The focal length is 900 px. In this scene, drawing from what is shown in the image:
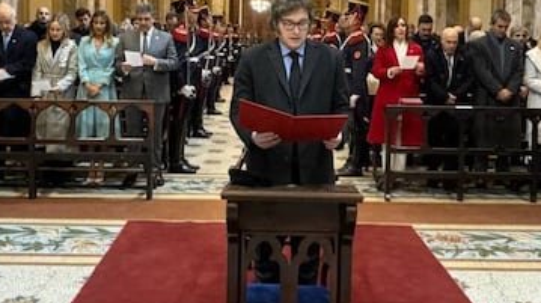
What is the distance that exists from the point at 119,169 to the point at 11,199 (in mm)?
960

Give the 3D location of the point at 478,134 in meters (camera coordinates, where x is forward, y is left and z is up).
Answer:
(8.24, -1.91, 0.15)

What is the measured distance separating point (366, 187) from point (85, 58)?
9.68ft

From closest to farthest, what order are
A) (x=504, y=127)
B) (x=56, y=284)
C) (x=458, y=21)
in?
(x=56, y=284) < (x=504, y=127) < (x=458, y=21)

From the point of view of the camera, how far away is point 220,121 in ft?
52.0

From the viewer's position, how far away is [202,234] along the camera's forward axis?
6.06m

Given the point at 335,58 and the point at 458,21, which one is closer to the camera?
the point at 335,58

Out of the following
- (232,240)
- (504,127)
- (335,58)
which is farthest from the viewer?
(504,127)

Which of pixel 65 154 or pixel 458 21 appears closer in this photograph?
pixel 65 154

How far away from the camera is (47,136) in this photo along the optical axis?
327 inches

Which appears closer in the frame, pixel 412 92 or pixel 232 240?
pixel 232 240

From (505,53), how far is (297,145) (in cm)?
498

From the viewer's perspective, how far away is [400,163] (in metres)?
9.03

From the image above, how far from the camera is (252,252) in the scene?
3294 millimetres

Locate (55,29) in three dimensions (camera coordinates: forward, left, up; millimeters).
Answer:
(8625, 2070, 1172)

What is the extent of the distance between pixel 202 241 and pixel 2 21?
3.41 m

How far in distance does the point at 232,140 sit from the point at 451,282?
796 centimetres

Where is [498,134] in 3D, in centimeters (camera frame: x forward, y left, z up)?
(818, -208, 15)

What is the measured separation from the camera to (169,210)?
7229 mm

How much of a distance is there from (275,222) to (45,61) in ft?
19.3

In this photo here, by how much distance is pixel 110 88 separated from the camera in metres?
8.57

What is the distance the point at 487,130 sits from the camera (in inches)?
325

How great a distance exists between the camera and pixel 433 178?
7758mm
